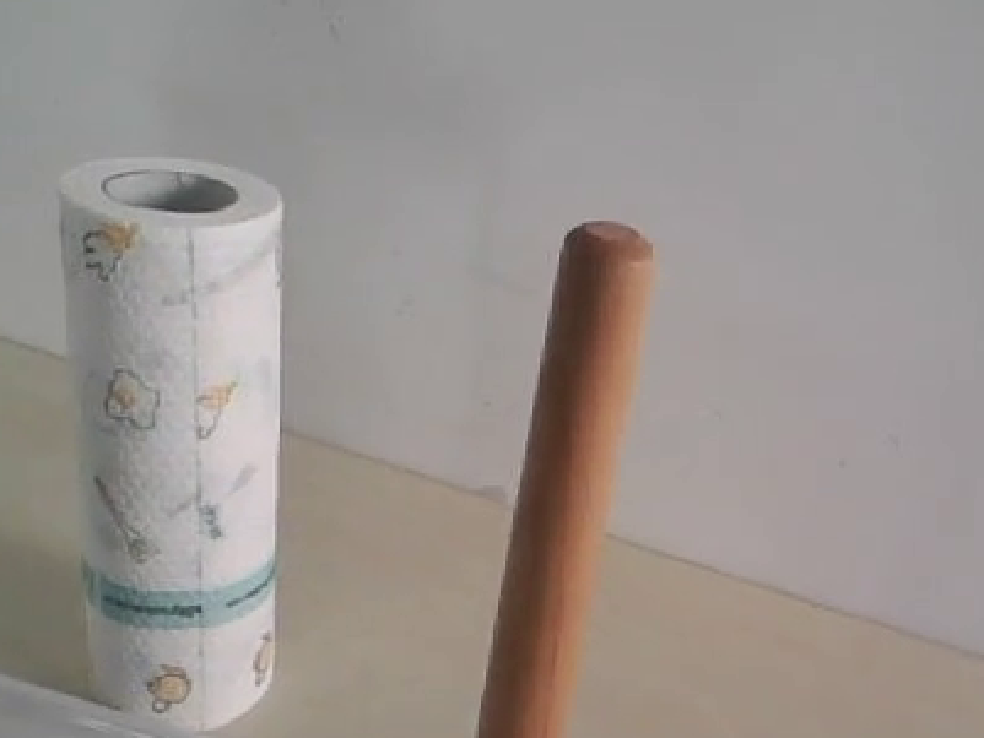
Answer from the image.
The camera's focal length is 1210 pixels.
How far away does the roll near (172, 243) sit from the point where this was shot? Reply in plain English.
About 45.2 centimetres.

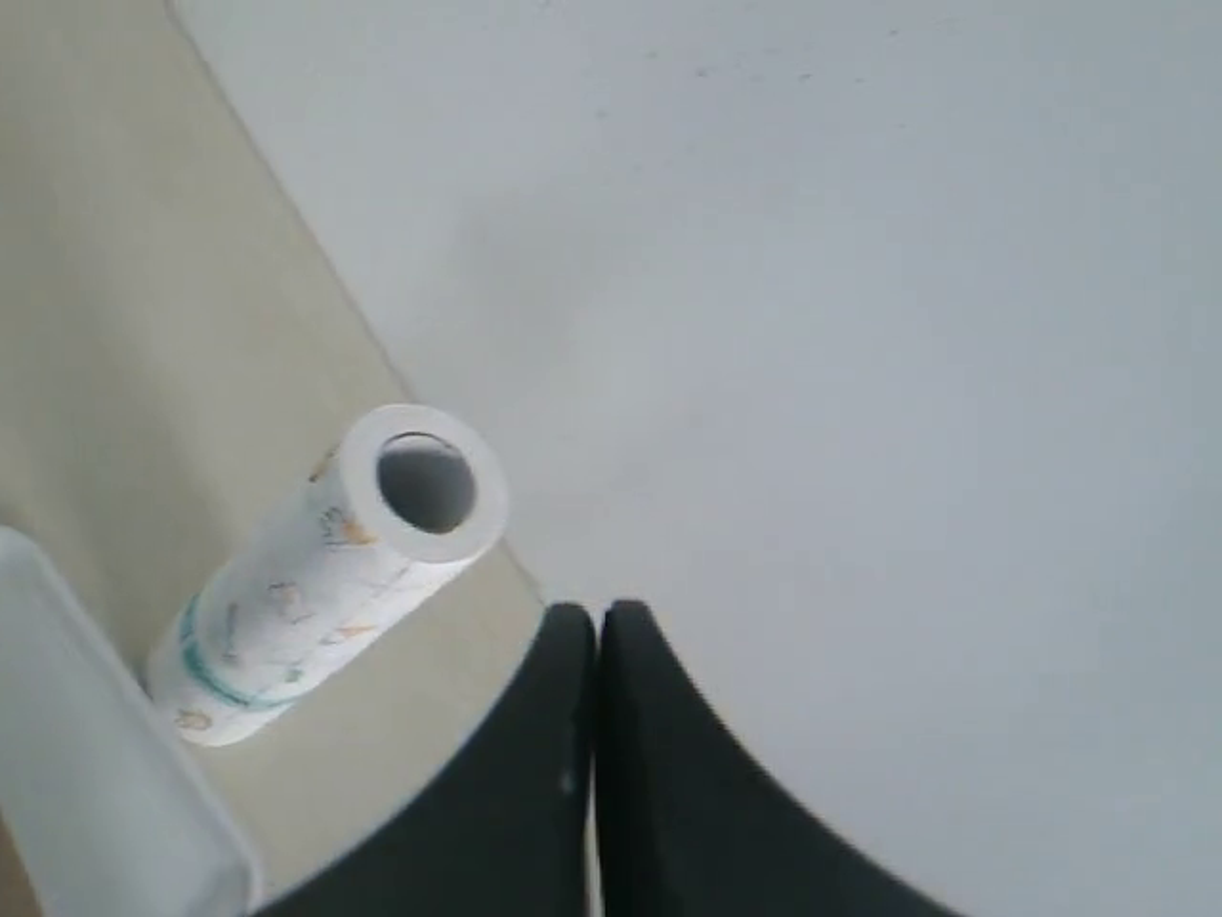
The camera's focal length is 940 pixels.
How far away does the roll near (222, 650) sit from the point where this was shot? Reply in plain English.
About 47.2 centimetres.

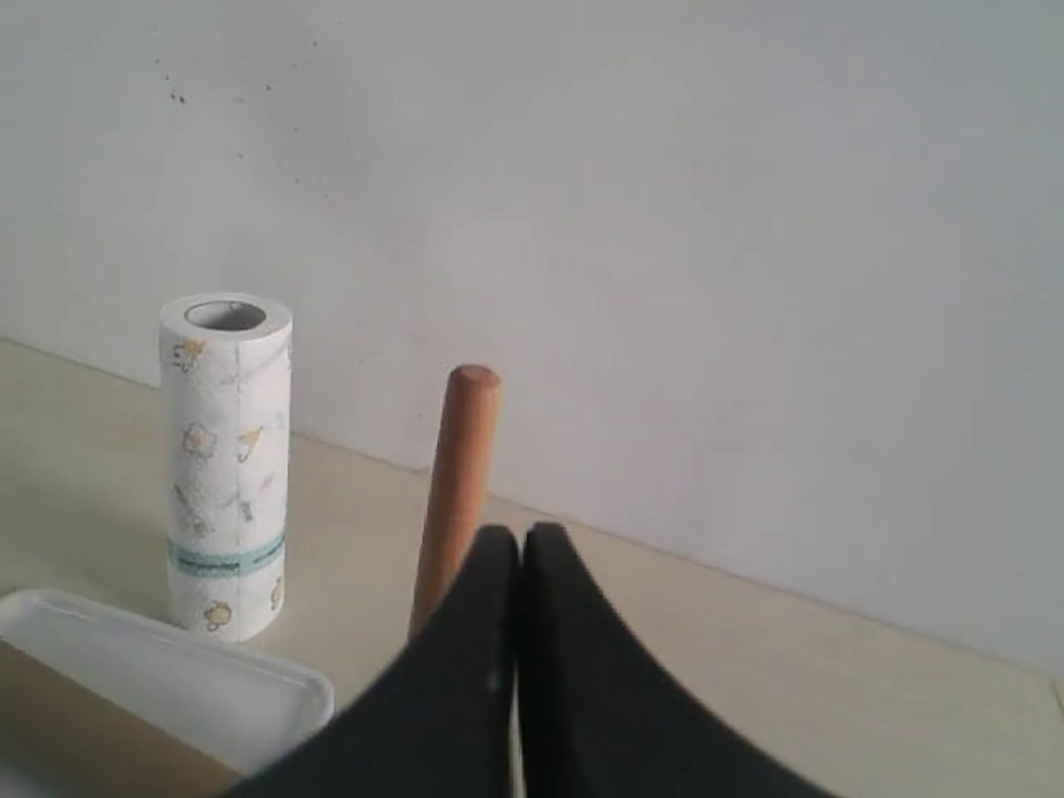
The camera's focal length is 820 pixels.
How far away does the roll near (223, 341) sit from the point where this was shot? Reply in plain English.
About 51.1 centimetres.

